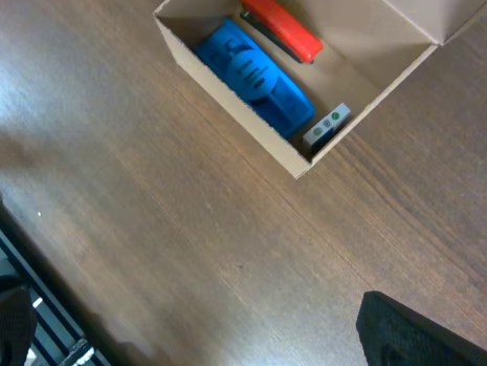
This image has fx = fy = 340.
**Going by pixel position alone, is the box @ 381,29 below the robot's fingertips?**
No.

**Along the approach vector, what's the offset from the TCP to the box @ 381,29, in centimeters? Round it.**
Close to 25 centimeters.

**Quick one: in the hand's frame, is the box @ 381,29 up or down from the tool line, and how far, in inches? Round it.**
The gripper should go 3 inches up.

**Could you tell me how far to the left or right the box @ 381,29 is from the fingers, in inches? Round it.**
Approximately 6 inches right.

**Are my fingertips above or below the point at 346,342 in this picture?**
The fingertips appear above the point at 346,342 in the picture.

